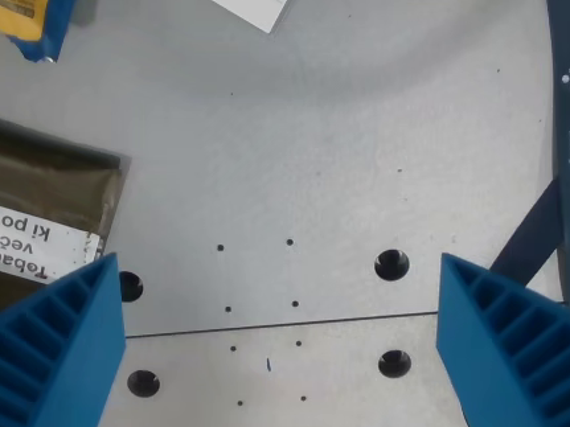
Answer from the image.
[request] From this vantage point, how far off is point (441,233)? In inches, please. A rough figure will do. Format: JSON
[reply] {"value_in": 16}
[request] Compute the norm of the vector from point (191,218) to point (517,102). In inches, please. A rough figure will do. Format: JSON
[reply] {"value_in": 7}
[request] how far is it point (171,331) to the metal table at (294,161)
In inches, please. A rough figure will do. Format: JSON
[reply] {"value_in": 5}
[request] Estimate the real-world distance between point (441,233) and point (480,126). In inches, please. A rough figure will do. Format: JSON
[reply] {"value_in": 2}
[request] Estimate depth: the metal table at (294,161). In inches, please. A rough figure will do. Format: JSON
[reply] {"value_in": 16}
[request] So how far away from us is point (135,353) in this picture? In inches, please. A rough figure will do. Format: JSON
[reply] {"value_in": 17}
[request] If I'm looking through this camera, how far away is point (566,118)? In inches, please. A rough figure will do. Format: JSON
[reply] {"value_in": 15}
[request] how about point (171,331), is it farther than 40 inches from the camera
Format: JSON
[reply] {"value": false}
